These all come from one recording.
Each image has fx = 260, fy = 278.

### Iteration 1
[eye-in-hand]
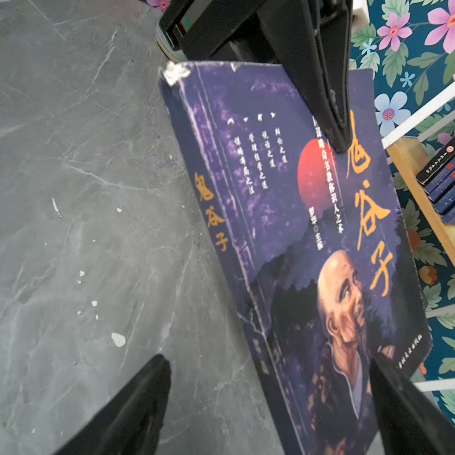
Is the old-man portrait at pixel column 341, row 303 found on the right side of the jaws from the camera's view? yes

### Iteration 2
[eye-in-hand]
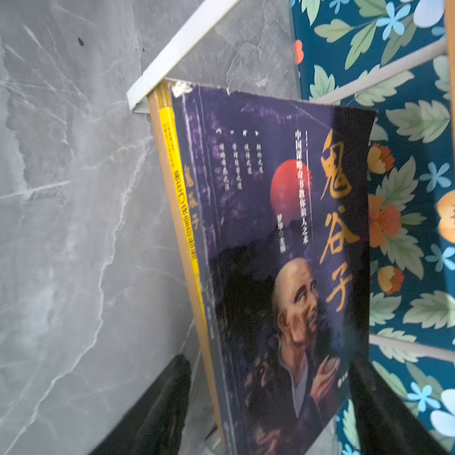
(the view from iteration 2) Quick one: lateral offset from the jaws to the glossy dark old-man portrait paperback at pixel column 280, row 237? 11 mm to the right
